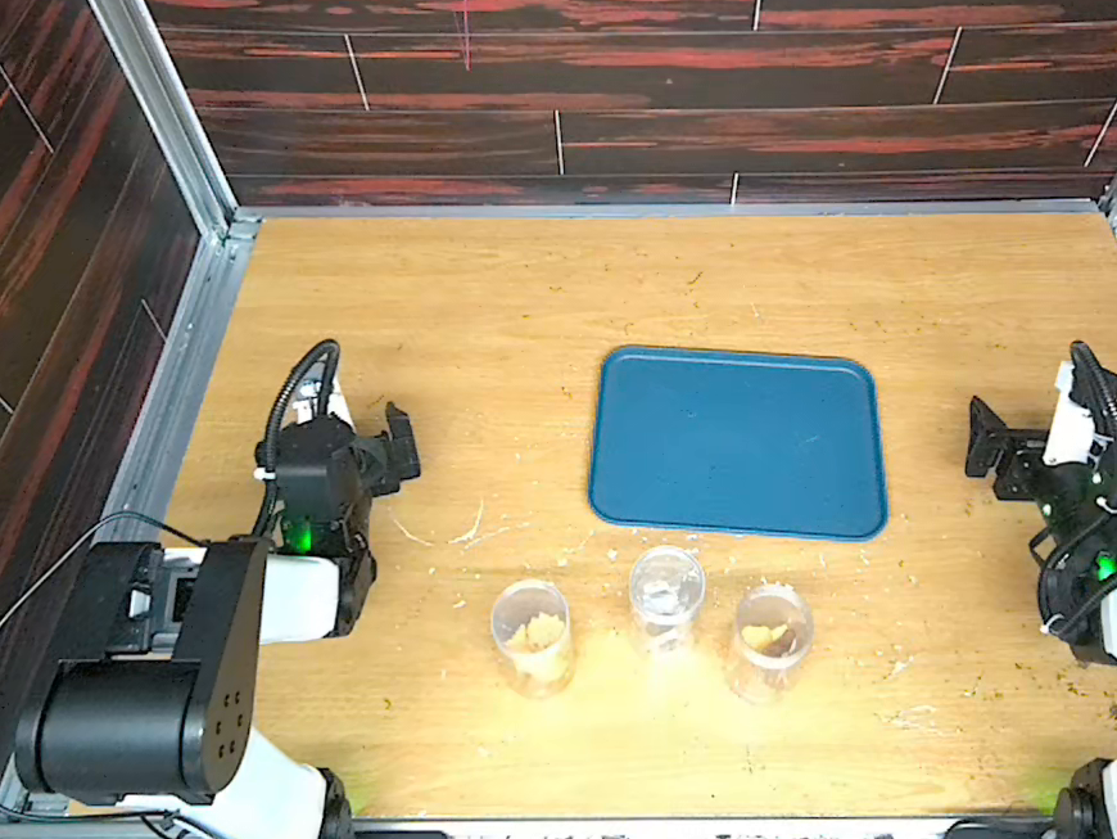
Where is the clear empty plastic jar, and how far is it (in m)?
(668, 581), 0.866 m
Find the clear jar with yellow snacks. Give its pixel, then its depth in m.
(530, 617), 0.817 m
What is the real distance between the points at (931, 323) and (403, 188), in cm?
67.8
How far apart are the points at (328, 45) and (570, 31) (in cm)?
27.3
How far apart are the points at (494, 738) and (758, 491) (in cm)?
34.2
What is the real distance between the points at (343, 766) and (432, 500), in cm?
25.7
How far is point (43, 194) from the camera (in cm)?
89.6
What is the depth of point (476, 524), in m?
0.952
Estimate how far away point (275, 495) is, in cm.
72.8
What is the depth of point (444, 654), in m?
0.872
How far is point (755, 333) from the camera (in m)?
1.103
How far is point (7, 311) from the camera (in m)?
0.845
